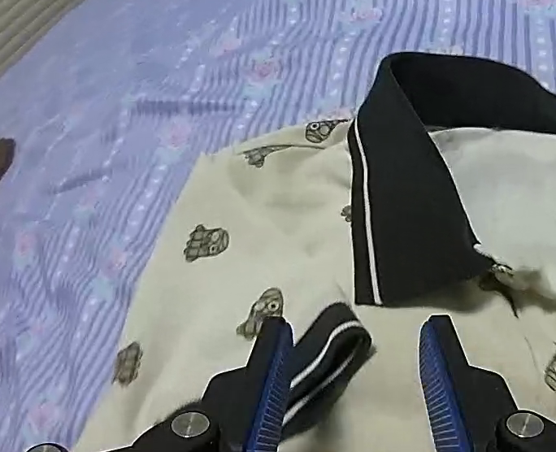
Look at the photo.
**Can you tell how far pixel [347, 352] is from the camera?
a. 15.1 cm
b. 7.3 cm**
a

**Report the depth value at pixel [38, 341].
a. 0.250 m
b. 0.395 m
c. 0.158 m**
a

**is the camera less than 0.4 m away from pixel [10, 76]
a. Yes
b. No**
b

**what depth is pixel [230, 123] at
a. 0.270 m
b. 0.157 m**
a

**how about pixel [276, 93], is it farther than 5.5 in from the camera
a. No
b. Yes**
b

